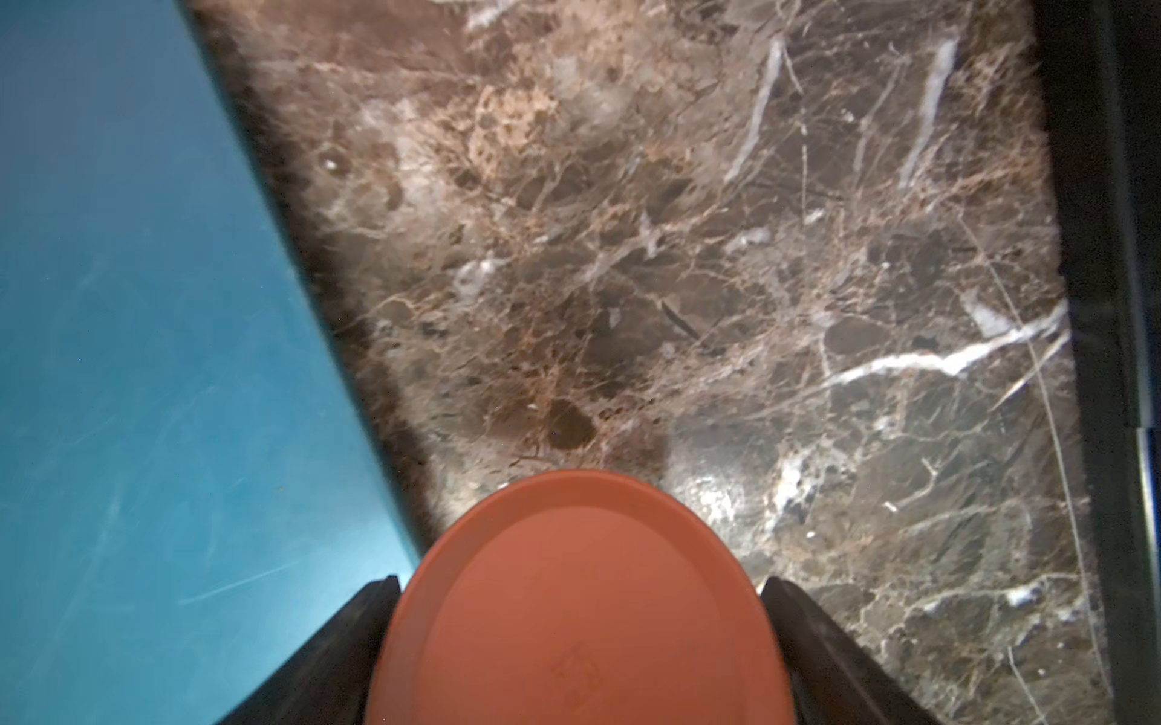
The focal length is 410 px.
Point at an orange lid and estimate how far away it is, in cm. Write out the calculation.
Position in the image: (647, 605)
Edge pixels: (401, 597), (757, 597)
Span in the image = 757 − 401 = 356 px
Actual span ≈ 6.8 cm
Depth = focal length × actual span / span in the image = 410 × 6.8 / 356 = 7.8 cm
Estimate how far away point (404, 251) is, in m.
0.130
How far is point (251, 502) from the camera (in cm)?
13.1
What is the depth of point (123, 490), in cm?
13.0
